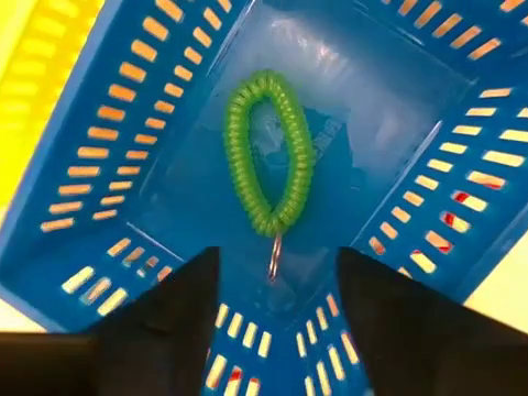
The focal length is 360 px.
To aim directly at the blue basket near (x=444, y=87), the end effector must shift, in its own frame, up.
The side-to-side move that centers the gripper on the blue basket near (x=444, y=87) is 6.1 cm right.
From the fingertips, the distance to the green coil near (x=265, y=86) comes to 6.5 cm.
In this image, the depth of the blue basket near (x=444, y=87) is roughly 12.8 cm.
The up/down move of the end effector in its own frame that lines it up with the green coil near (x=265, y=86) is 4.8 cm up.
